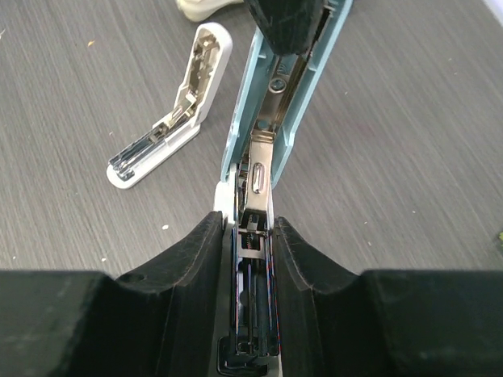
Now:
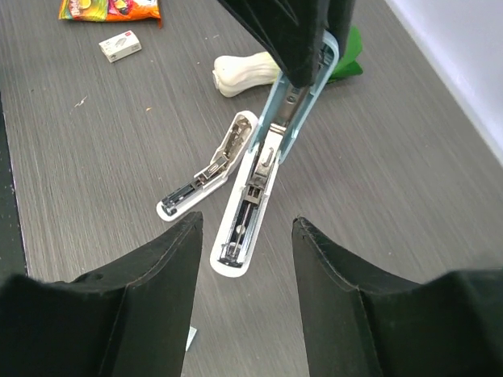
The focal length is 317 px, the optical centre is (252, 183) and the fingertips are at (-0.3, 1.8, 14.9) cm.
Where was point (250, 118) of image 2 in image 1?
[218, 34]
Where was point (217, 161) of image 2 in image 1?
[182, 104]
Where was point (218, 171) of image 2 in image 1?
[184, 117]
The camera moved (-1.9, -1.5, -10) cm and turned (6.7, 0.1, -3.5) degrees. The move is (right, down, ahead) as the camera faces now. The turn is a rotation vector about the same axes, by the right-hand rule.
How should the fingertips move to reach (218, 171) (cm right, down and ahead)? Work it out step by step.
In image 1: (184, 117)
Lens distortion: small
With the camera's turn undone = (184, 117) rotated by (-6.7, -0.1, 3.5) degrees = (188, 151)
Shift in x = 188 - 218 = -30 px
Pixels from centre = 188 - 252 = -64 px
Depth = (focal length · move right - pixels from centre · move ahead) / shift = (317 · (-1.9) - (-64) · (-10)) / (-30) = (-602.3 - 640) / (-30) = -1242.3 / (-30) = 41.4 cm
Right of the camera = (x - centre x) · depth / focal length = (218 - 252) · 41.4 / 317 = -4.4 cm
Down from the camera = (y - centre y) · depth / focal length = (171 - 183) · 41.4 / 317 = -1.6 cm
Offset = (right, down, depth) - fingertips = (-4.4, -1.6, 41.4) - (-0.3, 1.8, 14.9) = (-4.1, -3.4, 26.5) cm
Between the fingers? no
